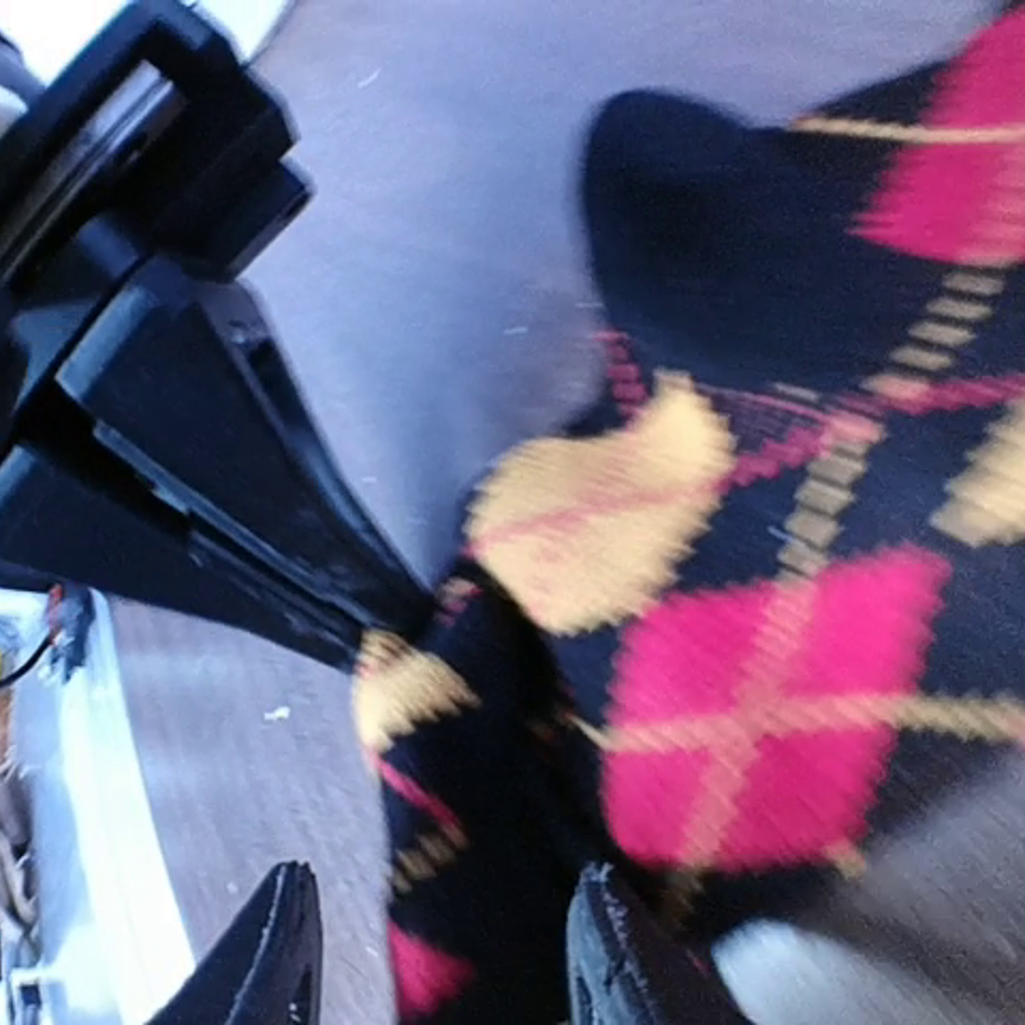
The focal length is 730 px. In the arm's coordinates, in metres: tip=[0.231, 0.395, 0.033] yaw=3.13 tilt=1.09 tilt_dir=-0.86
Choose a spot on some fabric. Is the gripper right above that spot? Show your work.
Fabric: at (754, 609)
Where the gripper would land: (443, 895)
Gap right in the image ≈ 0.043 m
Gap up in the image ≈ 0.035 m
Image right, in the arm's axes = (cos(yaw), sin(yaw)) = (cos(3.13), sin(3.13)) = (-1.000, 0.012)
Image up, in the arm's axes = (-sin(yaw), cos(yaw)) = (-0.012, -1.000)
Move = gap right × image right + gap up × image up = 0.043 × (-1.000, 0.012) + 0.035 × (-0.012, -1.000) = (-0.043, -0.034) m
New position = tip + move = (0.231, 0.395) + (-0.043, -0.034) = (0.188, 0.361) m
Distance to move = √((-0.043)² + (-0.034)²) = 0.055 m
Lined up (within 0.02 m)? 0.055 ≥ 0.02, so no
